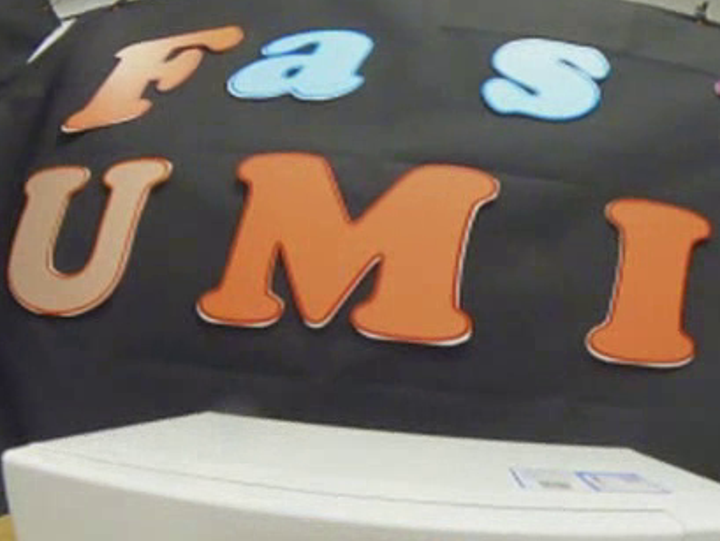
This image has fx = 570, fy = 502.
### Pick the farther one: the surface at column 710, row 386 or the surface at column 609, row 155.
the surface at column 609, row 155

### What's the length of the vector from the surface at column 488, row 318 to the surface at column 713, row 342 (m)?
0.279 m

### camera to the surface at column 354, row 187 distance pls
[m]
0.732 m

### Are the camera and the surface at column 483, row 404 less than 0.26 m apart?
no

